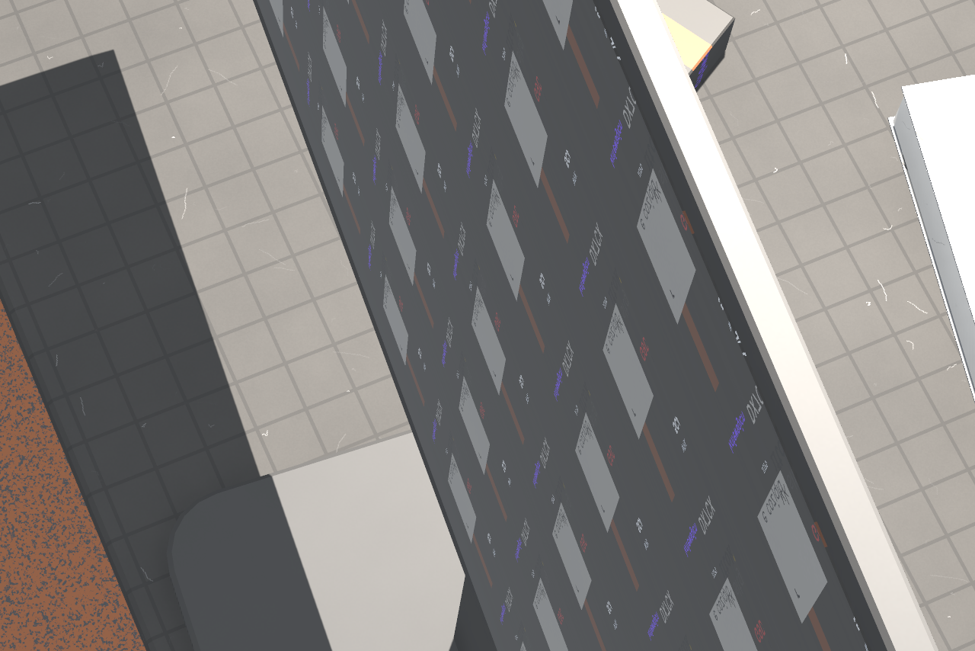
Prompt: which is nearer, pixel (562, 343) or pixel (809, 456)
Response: pixel (809, 456)

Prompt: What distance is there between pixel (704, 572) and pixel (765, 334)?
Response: about 3.6 inches

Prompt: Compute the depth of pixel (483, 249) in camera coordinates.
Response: about 25.1 inches

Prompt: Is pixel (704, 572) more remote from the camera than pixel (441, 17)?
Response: no

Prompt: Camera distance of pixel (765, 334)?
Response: about 17.4 inches

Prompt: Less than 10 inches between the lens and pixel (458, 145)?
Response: no

